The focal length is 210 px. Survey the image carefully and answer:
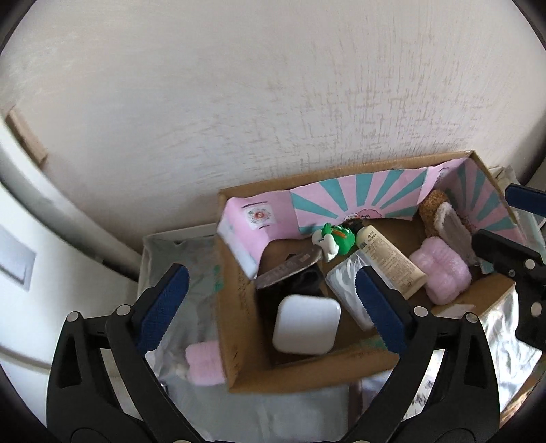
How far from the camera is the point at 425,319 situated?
6.0 centimetres

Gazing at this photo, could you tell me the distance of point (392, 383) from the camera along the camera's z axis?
38 mm

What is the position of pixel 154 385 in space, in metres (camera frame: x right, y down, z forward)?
(-0.032, 0.044, 0.037)

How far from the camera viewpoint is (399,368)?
42mm

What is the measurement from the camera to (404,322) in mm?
64

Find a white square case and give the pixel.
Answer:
(306, 324)

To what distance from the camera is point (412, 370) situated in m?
0.040

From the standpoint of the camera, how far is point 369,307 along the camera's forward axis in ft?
0.302

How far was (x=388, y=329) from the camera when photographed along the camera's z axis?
72 mm

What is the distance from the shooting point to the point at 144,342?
0.059 meters
